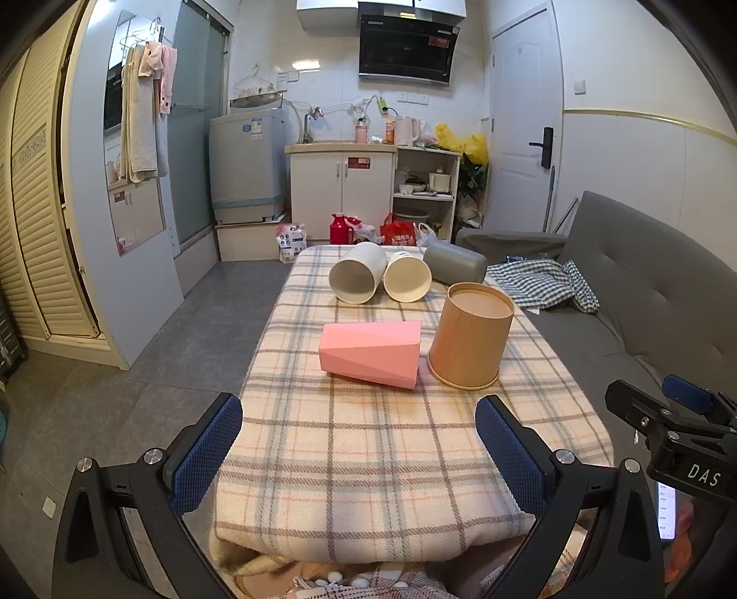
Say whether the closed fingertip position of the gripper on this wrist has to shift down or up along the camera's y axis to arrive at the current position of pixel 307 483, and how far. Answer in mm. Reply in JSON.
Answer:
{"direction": "down", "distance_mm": 94}

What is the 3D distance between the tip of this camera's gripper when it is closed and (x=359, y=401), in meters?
0.142

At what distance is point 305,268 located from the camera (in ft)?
1.718

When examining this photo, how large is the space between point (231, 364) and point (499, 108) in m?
2.408

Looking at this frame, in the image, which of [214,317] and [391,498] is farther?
[214,317]

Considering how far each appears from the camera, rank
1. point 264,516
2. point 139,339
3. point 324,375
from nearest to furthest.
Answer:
1. point 264,516
2. point 324,375
3. point 139,339

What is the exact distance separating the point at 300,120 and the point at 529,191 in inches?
68.51

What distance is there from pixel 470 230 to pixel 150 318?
152.3 cm

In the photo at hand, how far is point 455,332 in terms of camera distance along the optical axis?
0.261 meters

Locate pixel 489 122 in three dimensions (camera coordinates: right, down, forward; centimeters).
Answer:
(105.7, -155.8, 170.8)

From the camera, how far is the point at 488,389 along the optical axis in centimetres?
27.7

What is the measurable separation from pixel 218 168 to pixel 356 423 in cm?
195.9

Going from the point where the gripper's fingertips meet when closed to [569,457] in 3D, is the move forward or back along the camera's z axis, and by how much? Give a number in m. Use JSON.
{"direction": "back", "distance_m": 0.072}

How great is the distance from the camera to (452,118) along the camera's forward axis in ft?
5.946

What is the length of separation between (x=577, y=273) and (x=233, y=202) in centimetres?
202.8

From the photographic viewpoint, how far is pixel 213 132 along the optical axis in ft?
4.648

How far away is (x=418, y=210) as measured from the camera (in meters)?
2.035

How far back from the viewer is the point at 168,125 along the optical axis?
102.8 centimetres

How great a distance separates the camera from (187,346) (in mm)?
1089

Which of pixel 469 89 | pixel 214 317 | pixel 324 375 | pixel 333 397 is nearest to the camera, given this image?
pixel 333 397

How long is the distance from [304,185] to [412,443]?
6.201 ft

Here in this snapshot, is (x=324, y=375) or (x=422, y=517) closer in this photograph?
(x=422, y=517)

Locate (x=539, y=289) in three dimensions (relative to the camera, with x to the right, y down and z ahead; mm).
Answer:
(636, -93, 848)

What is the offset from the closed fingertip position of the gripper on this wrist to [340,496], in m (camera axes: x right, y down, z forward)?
(-0.013, 0.100, 0.051)

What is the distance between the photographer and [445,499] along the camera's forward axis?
176mm

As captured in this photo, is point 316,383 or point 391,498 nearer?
point 391,498

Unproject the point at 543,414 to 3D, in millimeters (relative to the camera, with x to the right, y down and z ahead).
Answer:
(196, 104, 240)
